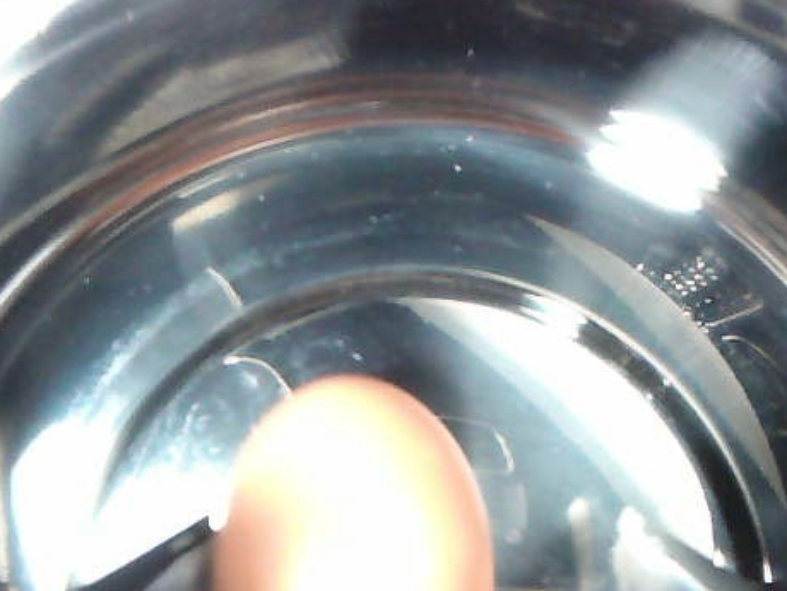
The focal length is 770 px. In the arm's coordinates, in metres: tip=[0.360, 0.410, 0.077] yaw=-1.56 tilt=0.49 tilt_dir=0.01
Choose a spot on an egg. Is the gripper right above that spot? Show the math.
Egg: at (353, 566)
Going straight down, the gripper lands at: (420, 532)
Offset right in the picture ≈ -0.008 m
Offset up in the picture ≈ -0.001 m
Picture right, in the arm's axes = (cos(yaw), sin(yaw)) = (cos(-1.56), sin(-1.56)) = (0.011, -1.000)
Picture up, in the arm's axes = (-sin(yaw), cos(yaw)) = (1.000, 0.011)
Move = offset right × picture right + offset up × picture up = -0.008 × (0.011, -1.000) + (-0.001) × (1.000, 0.011) = (-0.001, 0.008) m
New position = tip + move = (0.360, 0.410) + (-0.001, 0.008) = (0.359, 0.418) m
Distance to move = √((-0.001)² + 0.008²) = 0.008 m
Lined up (within 0.02 m)? 0.008 < 0.02, so yes
